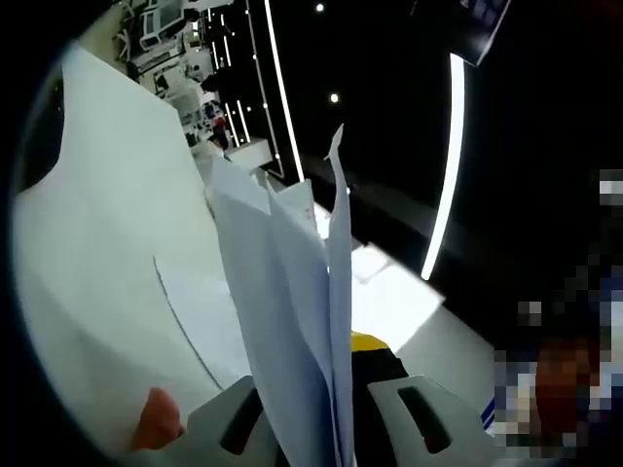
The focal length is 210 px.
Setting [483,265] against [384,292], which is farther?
[384,292]

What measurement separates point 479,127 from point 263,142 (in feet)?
18.12

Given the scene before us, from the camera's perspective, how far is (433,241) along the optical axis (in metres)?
2.30

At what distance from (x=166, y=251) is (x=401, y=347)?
2.83m

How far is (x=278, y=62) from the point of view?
2866 mm

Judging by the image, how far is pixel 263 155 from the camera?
5.58 metres

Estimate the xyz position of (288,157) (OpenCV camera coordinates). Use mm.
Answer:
(-1021, -2050, 5058)

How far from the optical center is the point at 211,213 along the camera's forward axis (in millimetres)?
693

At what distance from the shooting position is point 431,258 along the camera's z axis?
243.4 centimetres

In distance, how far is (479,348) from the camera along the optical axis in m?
1.94

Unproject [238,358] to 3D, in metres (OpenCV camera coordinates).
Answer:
(-0.096, 0.132, 0.175)

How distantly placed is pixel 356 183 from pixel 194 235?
3.42 meters

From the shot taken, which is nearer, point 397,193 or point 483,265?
point 483,265

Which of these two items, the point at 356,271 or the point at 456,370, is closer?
the point at 456,370

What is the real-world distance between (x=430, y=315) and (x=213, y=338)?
3.10 meters

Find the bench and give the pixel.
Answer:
(107,292)

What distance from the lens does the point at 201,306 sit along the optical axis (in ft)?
0.56

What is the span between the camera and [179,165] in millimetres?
381
